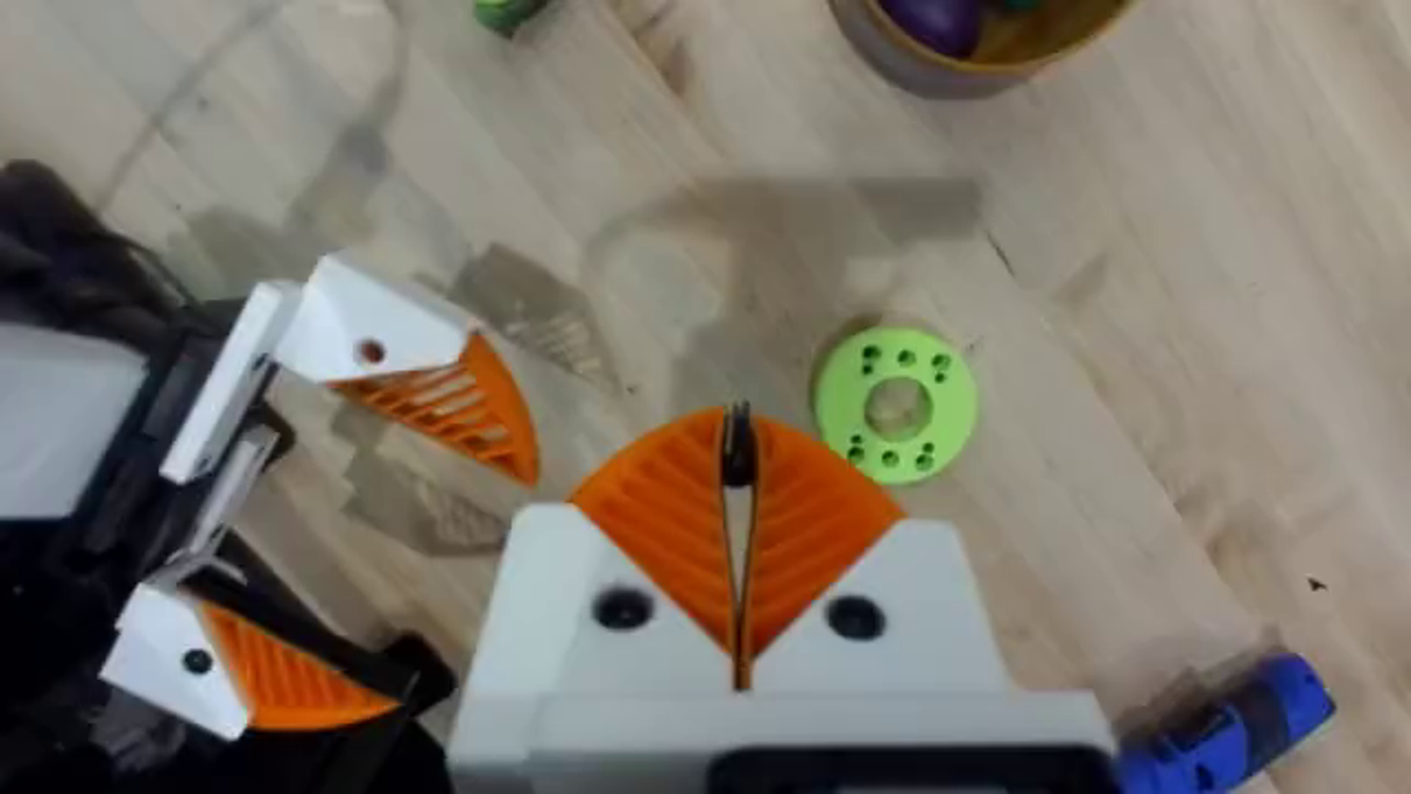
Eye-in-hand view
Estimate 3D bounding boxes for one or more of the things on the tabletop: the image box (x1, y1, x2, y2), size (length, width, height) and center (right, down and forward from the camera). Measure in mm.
green object: [814, 326, 979, 485]; [91, 83, 22]; [105, 2, 452] mm

